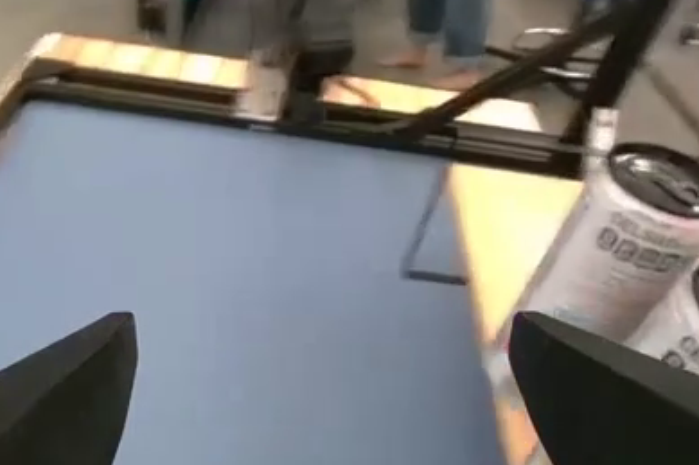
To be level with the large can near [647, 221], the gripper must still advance 0.140 meters.
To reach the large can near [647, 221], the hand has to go right.
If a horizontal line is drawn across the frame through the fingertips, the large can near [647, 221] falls above it.
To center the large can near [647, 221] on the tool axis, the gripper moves 0.151 meters right and 0.023 meters down.
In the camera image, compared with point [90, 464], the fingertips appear higher.
